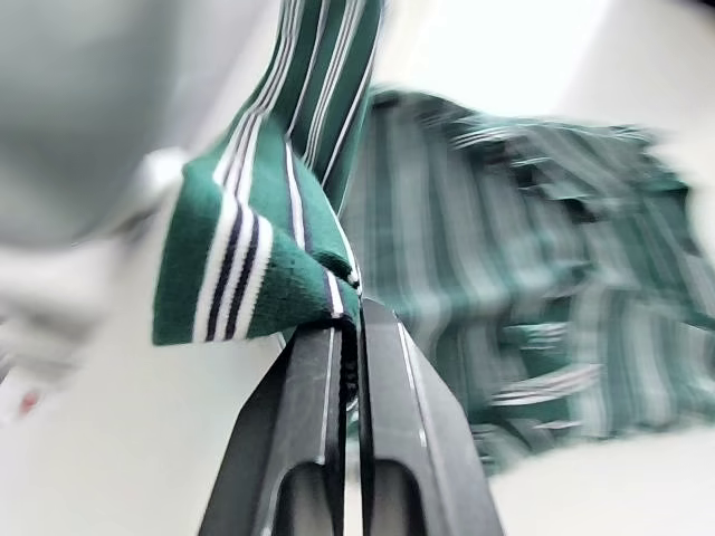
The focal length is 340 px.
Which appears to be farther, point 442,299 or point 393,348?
point 442,299

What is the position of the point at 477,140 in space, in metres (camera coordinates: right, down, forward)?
(0.099, -0.120, 0.276)

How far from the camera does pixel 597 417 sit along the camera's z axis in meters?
0.186

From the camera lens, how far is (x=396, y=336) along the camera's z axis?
7.1 centimetres

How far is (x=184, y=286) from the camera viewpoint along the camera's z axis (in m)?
0.063

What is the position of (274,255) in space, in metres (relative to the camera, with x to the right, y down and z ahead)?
(-0.016, -0.006, 0.067)

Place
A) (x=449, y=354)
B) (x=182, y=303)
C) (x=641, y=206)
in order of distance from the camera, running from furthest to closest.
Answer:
(x=641, y=206) → (x=449, y=354) → (x=182, y=303)

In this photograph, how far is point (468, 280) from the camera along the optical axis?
21.3 cm

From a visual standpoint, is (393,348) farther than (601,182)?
No

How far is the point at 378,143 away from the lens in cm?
26.4

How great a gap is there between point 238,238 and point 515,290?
192 mm

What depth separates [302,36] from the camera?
4.67 inches

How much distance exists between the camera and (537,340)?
20.5 centimetres

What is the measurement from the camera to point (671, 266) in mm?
258

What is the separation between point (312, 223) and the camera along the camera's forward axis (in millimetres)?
98

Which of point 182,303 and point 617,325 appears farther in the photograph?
point 617,325

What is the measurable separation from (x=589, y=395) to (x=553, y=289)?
0.067 meters

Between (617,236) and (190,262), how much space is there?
32.0cm

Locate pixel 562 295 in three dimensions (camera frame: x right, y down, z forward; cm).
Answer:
(13.5, 0.5, 22.3)

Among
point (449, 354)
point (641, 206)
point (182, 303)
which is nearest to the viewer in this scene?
point (182, 303)

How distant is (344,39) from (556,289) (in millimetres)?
192

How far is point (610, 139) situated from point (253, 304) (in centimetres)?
37.2
